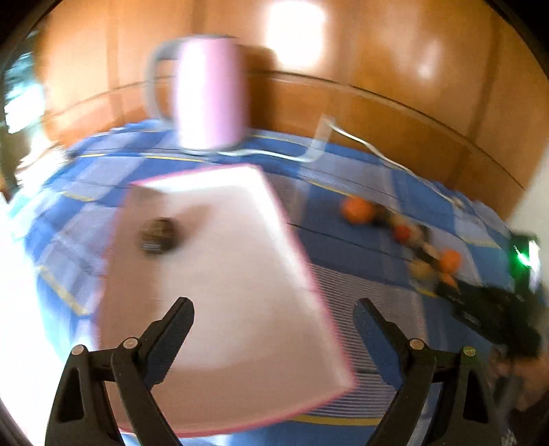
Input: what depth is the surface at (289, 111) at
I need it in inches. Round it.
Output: It's about 18 in away.
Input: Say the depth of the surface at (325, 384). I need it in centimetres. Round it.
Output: About 13 cm.
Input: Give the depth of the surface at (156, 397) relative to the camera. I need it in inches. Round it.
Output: Roughly 4 in from the viewpoint.
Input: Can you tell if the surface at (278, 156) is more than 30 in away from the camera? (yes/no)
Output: no
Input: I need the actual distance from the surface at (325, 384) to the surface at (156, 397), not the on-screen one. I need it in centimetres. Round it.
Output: That's roughly 13 cm.
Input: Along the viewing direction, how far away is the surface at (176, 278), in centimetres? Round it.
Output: Depth: 19 cm.
